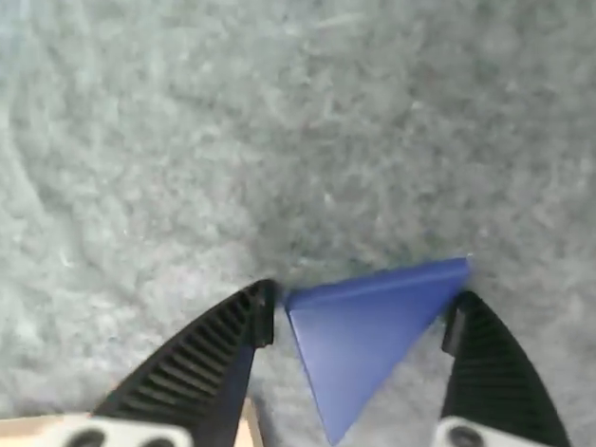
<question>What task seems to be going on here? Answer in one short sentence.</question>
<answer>The gripper seems to be picking up or placing a blue triangular piece.</answer>
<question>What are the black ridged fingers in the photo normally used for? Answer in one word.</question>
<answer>Gripping</answer>
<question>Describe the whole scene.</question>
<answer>A blue triangular piece sits between two black, ridged gripper fingers in the lower part of the view. The surface beneath is a mottled grey, and part of a light tan object shows at the bottom left corner.</answer>
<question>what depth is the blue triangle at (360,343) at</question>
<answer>The blue triangle at (360,343) has a depth from the camera of 135 mm.</answer>
